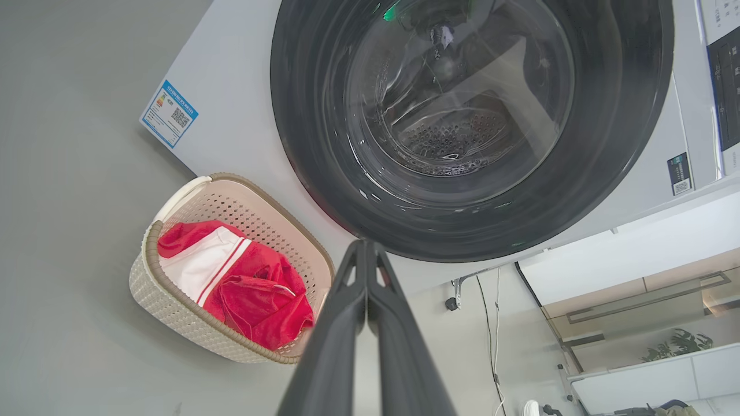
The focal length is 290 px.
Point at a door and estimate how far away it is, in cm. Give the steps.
Location: (601, 173)
Edges: (278, 131), (652, 131)
Apparent size = 652 - 278 = 374 px
True size ≈ 44.4 cm
Distance from the camera = focal length · true size / apparent size = 290 · 44.4 / 374 = 34.4 cm
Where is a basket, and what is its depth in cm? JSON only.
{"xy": [173, 312], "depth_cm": 31.1}
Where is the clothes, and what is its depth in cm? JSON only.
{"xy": [255, 288], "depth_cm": 40.3}
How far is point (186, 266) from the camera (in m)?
0.384
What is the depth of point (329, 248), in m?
0.543
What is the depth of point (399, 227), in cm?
43.8
